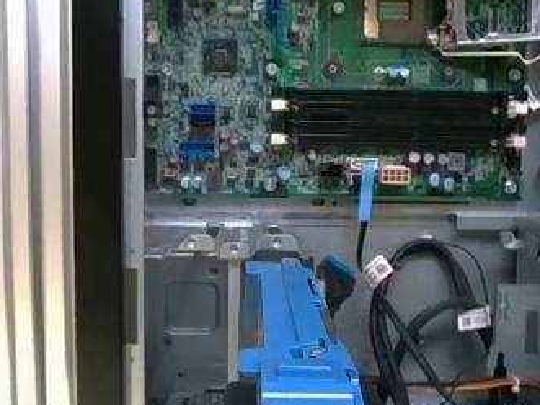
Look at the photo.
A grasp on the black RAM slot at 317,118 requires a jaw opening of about 1.4 inches.
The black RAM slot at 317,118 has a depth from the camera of 16.0 inches.
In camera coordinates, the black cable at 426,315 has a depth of 16.3 inches.
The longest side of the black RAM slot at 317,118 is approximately 5.6 inches.
